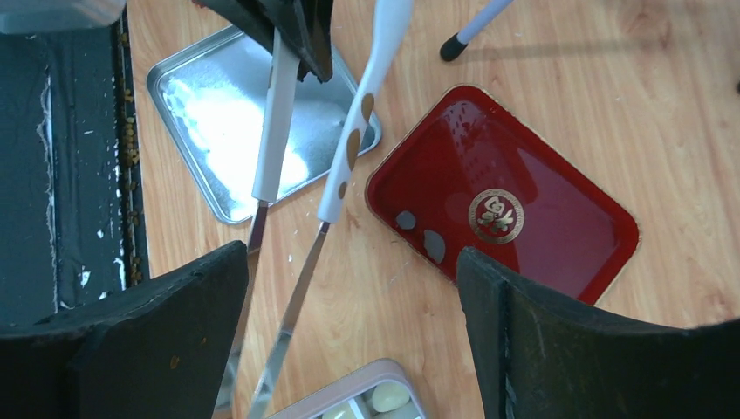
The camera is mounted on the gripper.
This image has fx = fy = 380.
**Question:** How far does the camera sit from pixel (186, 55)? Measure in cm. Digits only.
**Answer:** 38.6

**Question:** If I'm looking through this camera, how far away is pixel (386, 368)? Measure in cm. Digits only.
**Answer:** 33.1

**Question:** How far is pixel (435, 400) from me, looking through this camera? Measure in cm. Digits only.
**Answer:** 35.4

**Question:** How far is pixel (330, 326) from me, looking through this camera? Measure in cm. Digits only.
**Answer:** 36.0

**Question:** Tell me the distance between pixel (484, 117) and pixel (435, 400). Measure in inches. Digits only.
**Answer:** 11.2

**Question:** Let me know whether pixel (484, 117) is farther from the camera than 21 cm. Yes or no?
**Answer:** yes

